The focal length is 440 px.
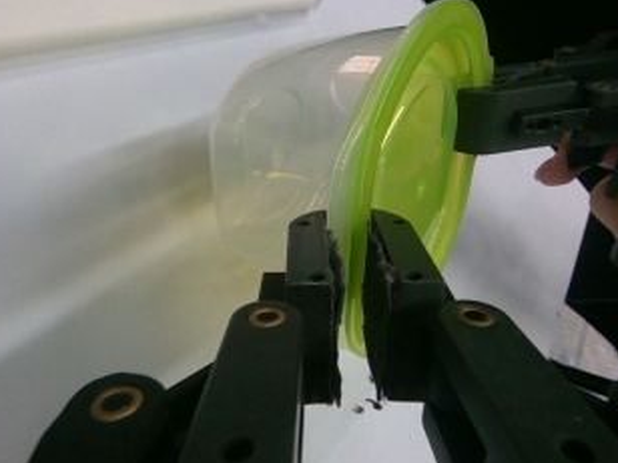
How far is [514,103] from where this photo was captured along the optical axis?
0.496 feet

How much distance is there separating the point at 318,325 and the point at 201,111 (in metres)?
0.16

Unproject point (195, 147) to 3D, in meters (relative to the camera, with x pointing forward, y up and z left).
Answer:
(0.197, 0.038, 0.051)

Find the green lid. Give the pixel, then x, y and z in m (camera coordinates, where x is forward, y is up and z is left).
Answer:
(412, 145), at (0.158, 0.031, -0.037)

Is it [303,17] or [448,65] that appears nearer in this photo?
[448,65]

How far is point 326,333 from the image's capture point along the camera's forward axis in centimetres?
7.9

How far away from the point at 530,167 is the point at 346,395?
305 mm

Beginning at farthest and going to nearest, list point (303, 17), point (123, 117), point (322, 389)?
1. point (303, 17)
2. point (123, 117)
3. point (322, 389)

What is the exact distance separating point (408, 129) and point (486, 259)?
0.16 meters

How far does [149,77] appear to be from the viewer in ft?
0.66

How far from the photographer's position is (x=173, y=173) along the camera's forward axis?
0.603 feet

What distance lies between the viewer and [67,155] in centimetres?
16.2

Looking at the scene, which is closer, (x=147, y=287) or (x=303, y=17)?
(x=147, y=287)

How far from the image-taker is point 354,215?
108 millimetres

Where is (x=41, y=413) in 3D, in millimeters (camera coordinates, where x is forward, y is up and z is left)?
(121, -52, 76)

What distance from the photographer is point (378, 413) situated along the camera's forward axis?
18.1 centimetres

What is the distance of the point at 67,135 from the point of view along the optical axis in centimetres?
16.6

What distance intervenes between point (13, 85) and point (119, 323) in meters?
0.10

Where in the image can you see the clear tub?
[281, 157]
